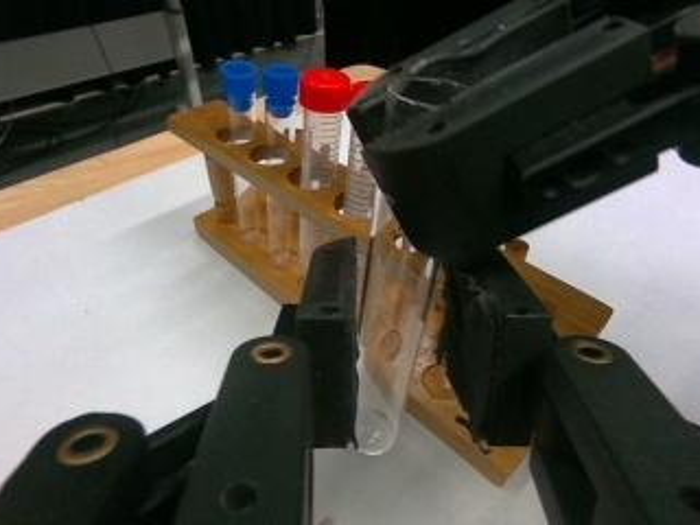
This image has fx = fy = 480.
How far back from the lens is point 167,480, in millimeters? Around 62 millimeters.
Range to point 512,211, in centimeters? Around 7.4 centimeters.
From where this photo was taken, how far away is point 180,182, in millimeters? Approximately 374 millimeters.
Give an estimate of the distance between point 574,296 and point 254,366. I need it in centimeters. 13.2 centimeters or so.
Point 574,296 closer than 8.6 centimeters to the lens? No.
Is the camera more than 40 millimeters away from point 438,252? Yes.
